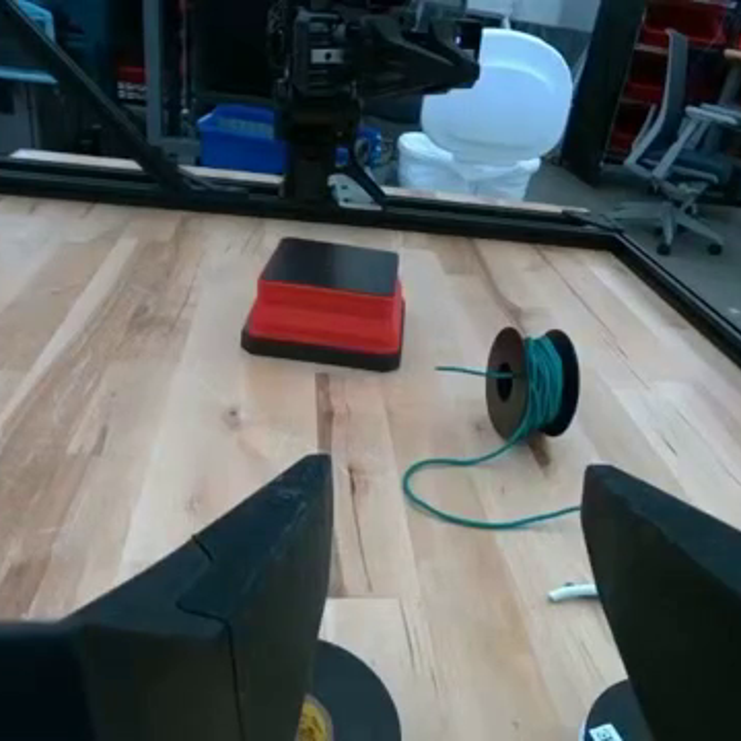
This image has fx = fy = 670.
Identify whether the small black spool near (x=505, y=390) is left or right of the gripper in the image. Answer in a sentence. Relative to my fingers, the small black spool near (x=505, y=390) is on my right.
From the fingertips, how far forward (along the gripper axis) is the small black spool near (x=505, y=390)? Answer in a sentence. Along where the gripper points, the separation between its tips and the small black spool near (x=505, y=390) is 0.295 m.
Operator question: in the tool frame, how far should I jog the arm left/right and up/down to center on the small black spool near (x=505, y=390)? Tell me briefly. Go 0.055 m right and 0.102 m down.
